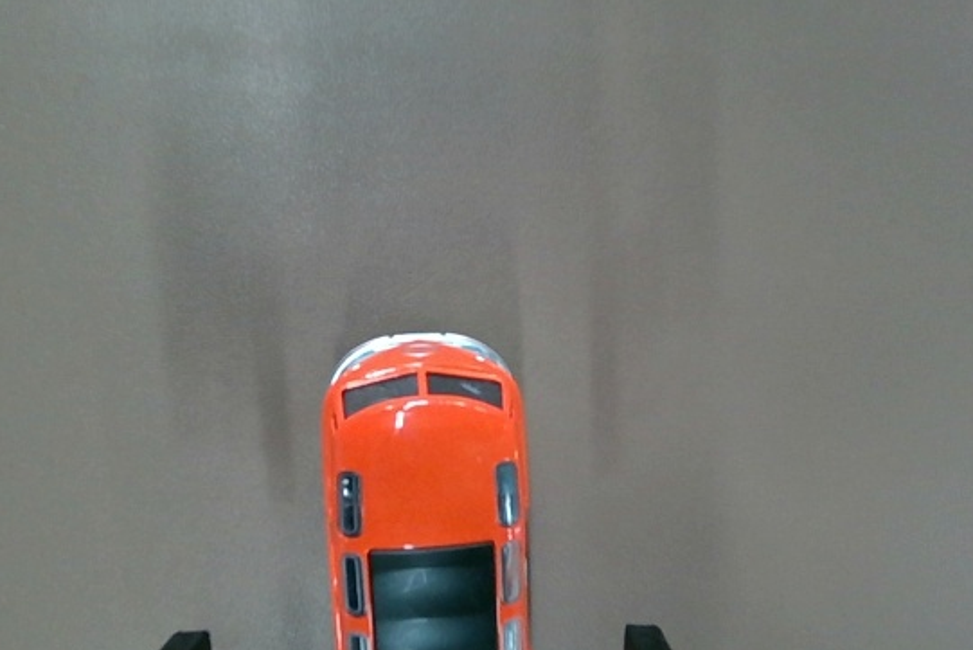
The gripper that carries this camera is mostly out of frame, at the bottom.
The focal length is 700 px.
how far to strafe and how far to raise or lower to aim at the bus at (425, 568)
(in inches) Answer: 0.1 inches to the right, 0.9 inches up
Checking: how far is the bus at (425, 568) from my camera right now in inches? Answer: approximately 5.8 inches
